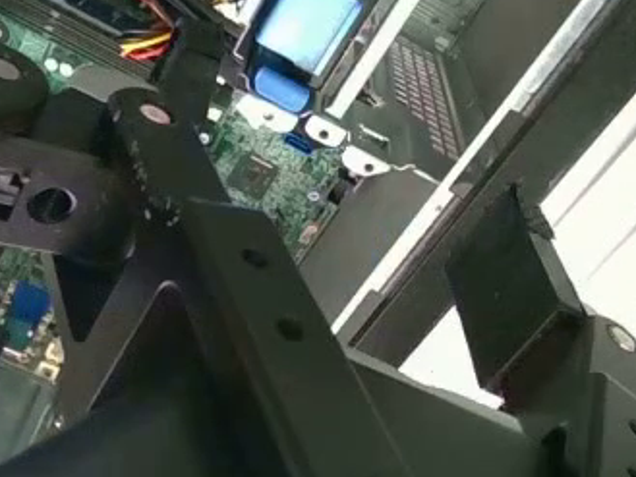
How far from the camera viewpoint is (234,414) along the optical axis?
7.2 cm

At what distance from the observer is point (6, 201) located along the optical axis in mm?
94

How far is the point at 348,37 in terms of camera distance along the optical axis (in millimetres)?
225

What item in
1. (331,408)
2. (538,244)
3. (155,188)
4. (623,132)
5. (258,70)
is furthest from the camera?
(623,132)

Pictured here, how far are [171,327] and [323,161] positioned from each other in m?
0.315

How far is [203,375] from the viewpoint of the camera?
0.077 m

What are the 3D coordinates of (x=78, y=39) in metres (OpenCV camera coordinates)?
(-0.116, -0.096, 0.363)

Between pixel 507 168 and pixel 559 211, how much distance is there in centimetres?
22.6

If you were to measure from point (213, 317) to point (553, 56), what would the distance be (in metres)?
0.163

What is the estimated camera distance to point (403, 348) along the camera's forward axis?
0.263 m

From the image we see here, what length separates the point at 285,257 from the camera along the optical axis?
88 mm

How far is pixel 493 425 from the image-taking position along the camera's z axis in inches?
3.56

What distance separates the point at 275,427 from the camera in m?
0.067

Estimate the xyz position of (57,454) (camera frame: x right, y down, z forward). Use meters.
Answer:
(-0.021, 0.018, 0.064)

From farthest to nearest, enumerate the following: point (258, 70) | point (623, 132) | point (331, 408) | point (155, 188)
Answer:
point (623, 132) → point (258, 70) → point (155, 188) → point (331, 408)

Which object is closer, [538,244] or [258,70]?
[538,244]

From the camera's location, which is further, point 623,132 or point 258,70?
point 623,132

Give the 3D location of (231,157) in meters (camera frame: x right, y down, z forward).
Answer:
(-0.046, -0.043, 0.402)

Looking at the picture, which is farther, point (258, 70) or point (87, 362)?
point (258, 70)

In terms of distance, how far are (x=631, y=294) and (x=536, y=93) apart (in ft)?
0.946

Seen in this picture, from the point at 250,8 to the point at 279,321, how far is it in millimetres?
169

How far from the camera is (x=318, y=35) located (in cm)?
22.1

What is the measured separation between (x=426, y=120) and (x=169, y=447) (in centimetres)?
23.1
